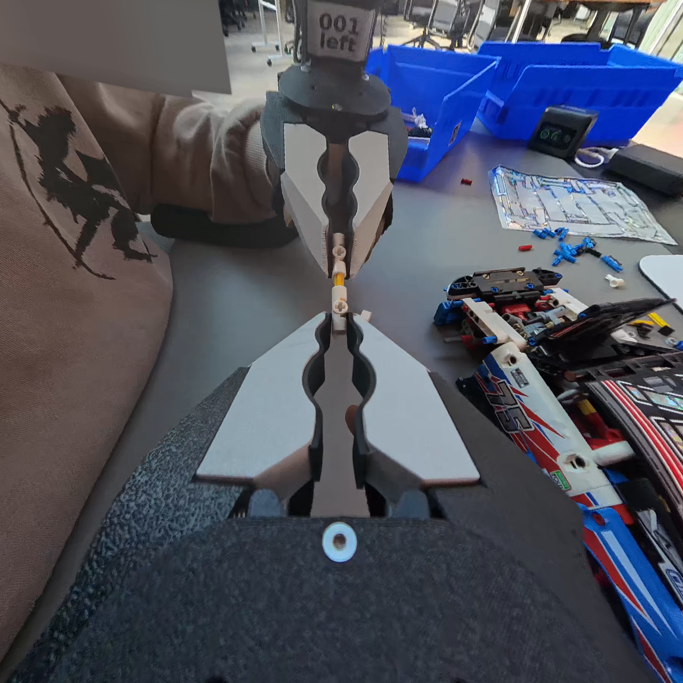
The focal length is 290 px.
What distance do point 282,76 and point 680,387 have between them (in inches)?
11.29

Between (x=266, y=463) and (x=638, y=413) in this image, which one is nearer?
(x=266, y=463)

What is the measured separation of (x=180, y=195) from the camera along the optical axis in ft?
1.008

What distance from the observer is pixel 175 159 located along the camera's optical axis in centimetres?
28.3

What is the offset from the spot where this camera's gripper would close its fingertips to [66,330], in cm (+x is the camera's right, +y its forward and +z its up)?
(-16.9, 2.3, -0.8)

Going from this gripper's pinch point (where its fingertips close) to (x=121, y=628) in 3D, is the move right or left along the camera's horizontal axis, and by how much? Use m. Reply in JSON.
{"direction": "left", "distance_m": 0.031}

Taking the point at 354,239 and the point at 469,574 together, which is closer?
the point at 469,574

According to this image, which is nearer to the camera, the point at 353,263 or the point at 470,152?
the point at 353,263

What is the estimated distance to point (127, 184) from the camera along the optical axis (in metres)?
0.293

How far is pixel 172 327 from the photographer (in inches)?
10.13

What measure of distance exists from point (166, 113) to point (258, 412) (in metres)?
0.340

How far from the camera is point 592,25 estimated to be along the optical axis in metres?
2.215

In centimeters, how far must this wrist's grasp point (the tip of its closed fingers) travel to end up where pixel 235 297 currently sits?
16.8

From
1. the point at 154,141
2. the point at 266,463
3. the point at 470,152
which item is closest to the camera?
the point at 266,463

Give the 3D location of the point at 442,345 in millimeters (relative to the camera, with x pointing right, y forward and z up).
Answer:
(87, 249, -4)

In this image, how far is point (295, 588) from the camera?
44mm

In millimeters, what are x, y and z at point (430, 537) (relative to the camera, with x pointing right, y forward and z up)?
(16, 50, -34)

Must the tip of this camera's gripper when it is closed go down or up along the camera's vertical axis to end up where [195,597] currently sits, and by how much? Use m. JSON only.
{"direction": "down", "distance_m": 0.053}

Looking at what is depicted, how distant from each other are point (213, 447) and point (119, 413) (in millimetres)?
174

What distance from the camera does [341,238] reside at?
0.151m

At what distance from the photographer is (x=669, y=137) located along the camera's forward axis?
2.484 metres

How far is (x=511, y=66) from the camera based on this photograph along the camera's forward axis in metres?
0.596

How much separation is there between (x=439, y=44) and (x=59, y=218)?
510.8 centimetres

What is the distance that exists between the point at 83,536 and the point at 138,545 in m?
0.172

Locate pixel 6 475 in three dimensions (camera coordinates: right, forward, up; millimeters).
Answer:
(-160, 137, -64)

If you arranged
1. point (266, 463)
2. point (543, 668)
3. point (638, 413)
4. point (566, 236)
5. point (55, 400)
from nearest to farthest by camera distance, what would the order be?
point (543, 668) → point (266, 463) → point (638, 413) → point (55, 400) → point (566, 236)

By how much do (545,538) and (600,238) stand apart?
437mm
